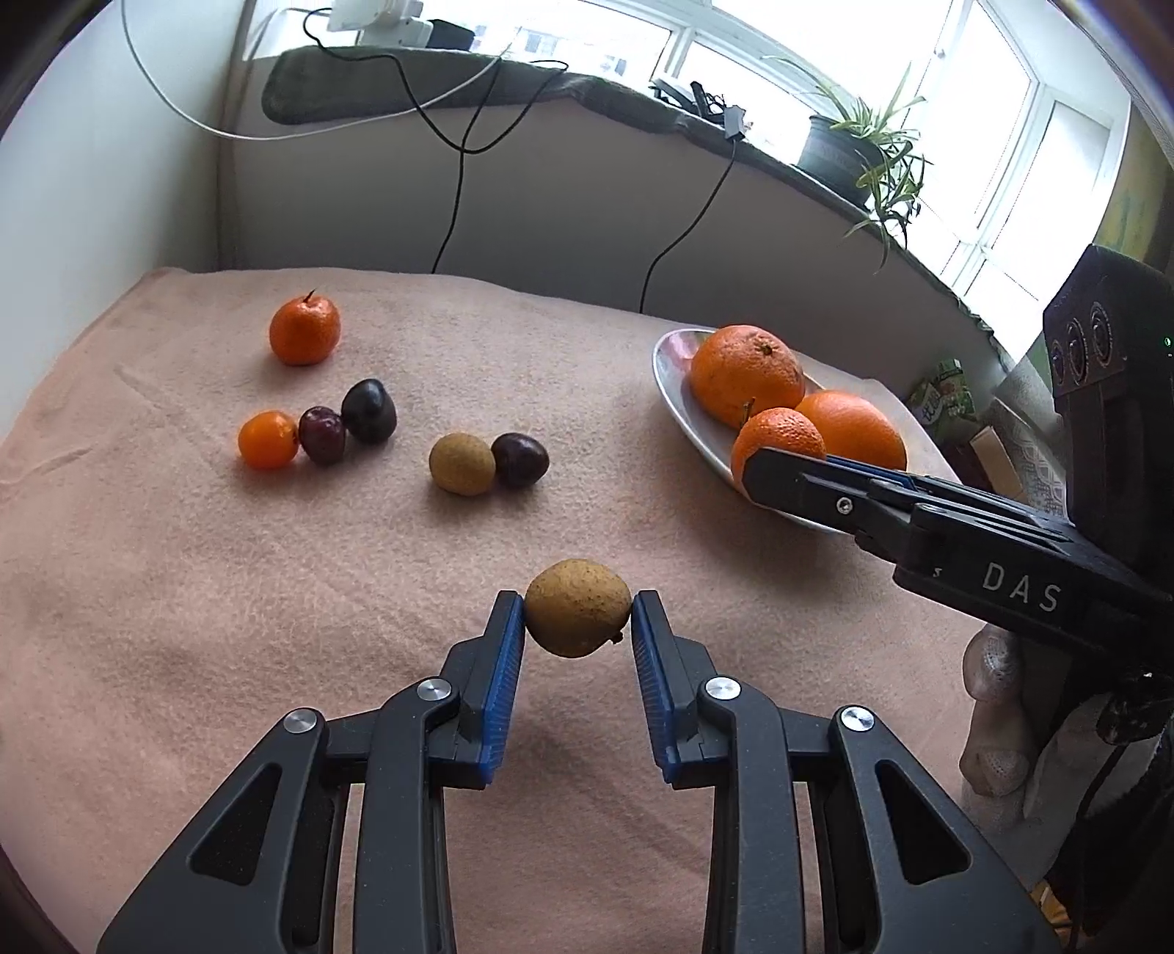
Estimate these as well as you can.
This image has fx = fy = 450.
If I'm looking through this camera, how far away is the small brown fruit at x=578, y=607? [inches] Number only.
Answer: 4.4
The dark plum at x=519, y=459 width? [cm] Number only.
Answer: 2.3
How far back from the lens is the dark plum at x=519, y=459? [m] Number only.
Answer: 0.184
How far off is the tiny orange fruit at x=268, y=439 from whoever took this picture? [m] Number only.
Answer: 0.150
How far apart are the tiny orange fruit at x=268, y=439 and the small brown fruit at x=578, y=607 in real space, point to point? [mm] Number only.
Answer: 139
